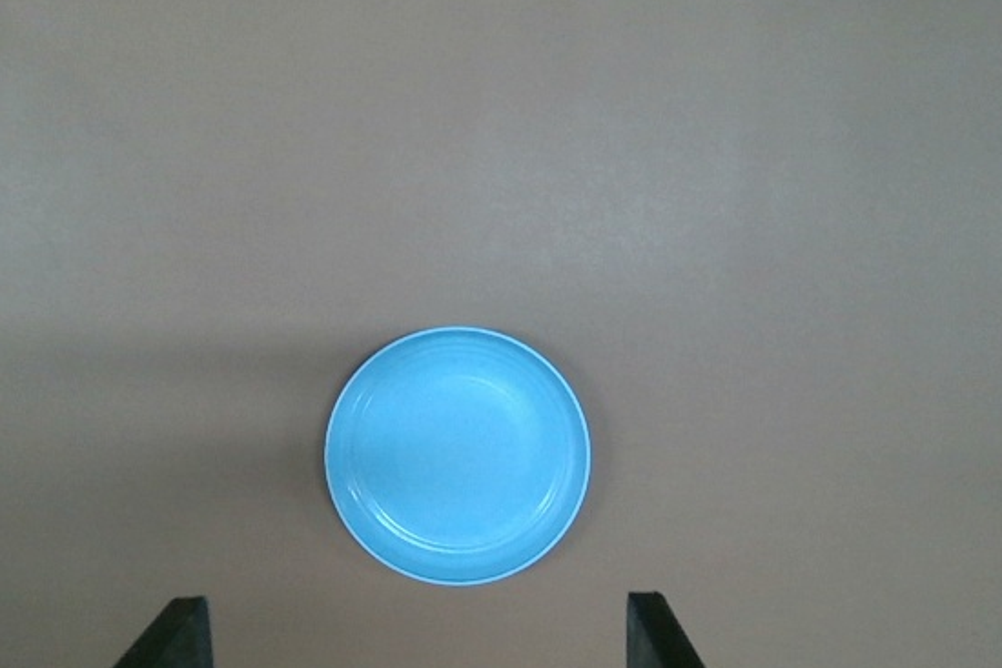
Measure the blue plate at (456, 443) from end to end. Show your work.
True size: about 19.5 cm
Endpoints: (327, 456), (589, 456)
Apparent size = 589 - 327 = 262 px
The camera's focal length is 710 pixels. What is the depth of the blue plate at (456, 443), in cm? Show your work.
Distance = focal length * true size / apparent size = 710 * 19.5 / 262 = 52.8 cm
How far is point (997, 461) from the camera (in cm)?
54.0
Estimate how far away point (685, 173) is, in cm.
52.2
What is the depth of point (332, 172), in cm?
52.6
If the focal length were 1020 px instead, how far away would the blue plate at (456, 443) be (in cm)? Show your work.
Distance = focal length * true size / apparent size = 1020 * 19.5 / 262 = 75.9 cm
